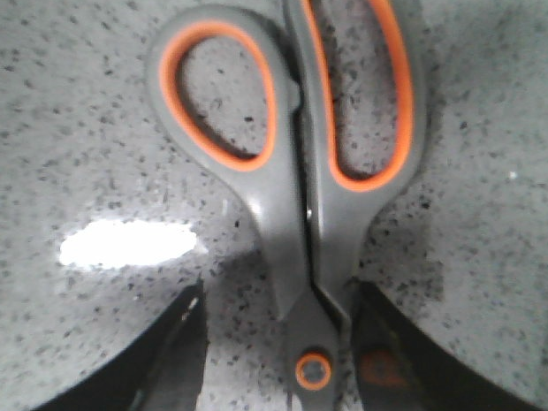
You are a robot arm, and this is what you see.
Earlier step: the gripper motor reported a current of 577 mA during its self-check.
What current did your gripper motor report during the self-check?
The gripper motor reported a current of 577 mA.

i need the depth for pixel (392,403)
0.081 meters

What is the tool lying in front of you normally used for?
It is normally used for cutting things such as paper, string or tape.

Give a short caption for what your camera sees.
Gripper over grey and orange scissors

Depth of the scissors seen at (298,198) from the viewer?
0.130 meters

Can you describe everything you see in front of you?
A pair of scissors with grey and orange handles lies on a speckled grey surface. Two dark gripper fingers reach in from the bottom of the view, near the pivot of the scissors. A bright patch of light reflects off the surface to the left.

